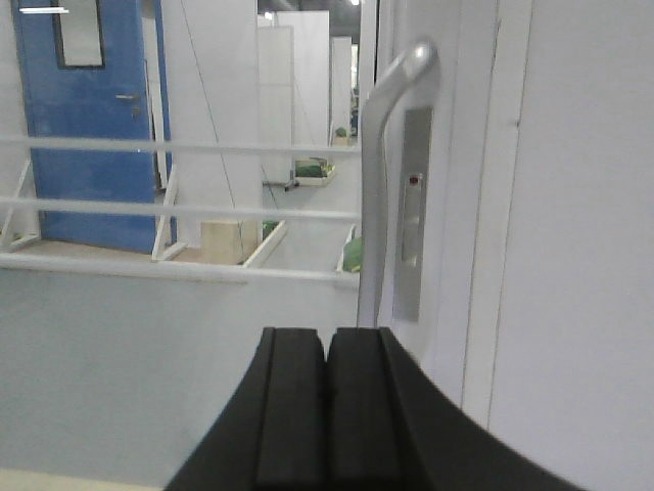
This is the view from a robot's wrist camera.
Query: how far is the spot at (577, 360) from the spot at (269, 275) in real life
Give it in millimeters. Digits only.
Result: 339
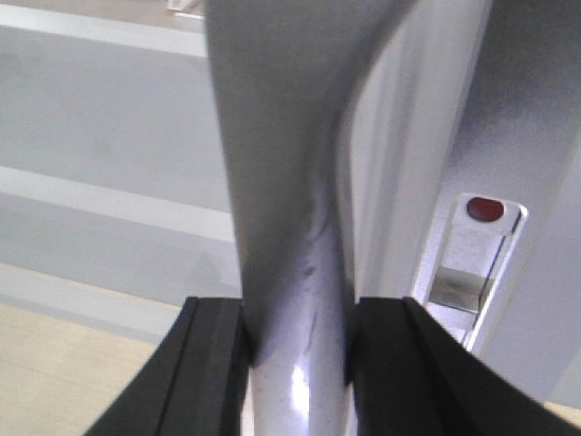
Query: how far is the spot at (528, 417) from the spot at (522, 374) in real life
Give it in millimeters. Digits only.
Result: 173
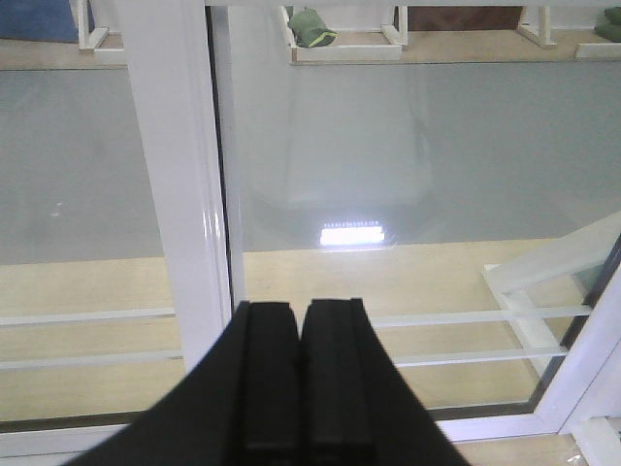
Query: how far is the spot at (200, 236) from the spot at (223, 111) in real life
Give it in millimeters. Digits only.
Result: 172
